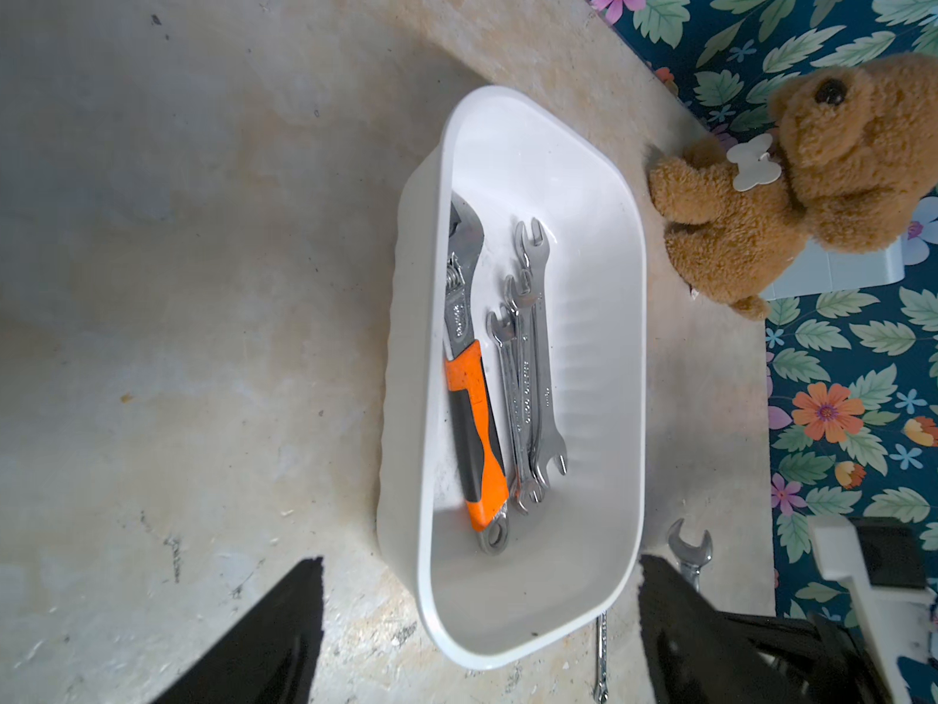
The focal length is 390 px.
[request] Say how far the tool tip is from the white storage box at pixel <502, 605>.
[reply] approx. 128 millimetres
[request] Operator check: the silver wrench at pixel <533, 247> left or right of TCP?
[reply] right
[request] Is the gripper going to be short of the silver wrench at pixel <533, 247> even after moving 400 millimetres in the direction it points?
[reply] no
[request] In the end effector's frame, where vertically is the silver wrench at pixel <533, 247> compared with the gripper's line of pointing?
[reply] 26 millimetres up
